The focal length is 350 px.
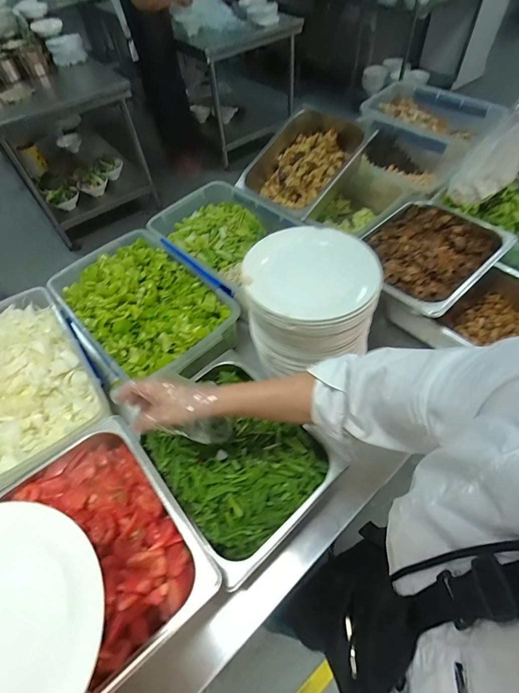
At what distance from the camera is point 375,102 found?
85.7 cm

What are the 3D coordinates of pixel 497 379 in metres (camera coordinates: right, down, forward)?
(0.168, 0.023, 0.245)

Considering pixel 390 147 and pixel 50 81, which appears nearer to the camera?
pixel 390 147

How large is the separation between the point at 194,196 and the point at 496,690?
990 millimetres

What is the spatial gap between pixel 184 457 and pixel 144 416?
15.2 centimetres

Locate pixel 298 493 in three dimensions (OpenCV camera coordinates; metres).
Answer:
(0.063, 0.236, 0.558)

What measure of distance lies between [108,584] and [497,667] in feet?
1.443

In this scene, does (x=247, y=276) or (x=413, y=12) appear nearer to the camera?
(x=247, y=276)

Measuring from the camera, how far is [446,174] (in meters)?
0.794

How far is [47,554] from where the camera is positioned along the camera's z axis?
35.9cm

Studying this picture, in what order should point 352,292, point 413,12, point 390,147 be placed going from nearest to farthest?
point 352,292 → point 413,12 → point 390,147

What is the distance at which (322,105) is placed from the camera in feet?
5.301

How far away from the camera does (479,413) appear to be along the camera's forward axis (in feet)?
0.834

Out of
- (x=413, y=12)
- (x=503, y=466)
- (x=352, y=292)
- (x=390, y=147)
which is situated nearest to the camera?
(x=503, y=466)

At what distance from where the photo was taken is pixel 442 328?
2.298 feet

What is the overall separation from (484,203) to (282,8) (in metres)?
1.217

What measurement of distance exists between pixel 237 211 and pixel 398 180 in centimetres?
40.7

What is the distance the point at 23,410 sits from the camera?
0.688 meters

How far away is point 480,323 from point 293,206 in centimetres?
51.5

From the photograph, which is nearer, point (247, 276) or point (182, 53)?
point (247, 276)

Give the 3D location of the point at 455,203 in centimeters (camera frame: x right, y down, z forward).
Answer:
(43.8, -32.0, 77.7)

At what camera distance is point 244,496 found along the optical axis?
1.735 ft

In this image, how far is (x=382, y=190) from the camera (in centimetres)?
87.5
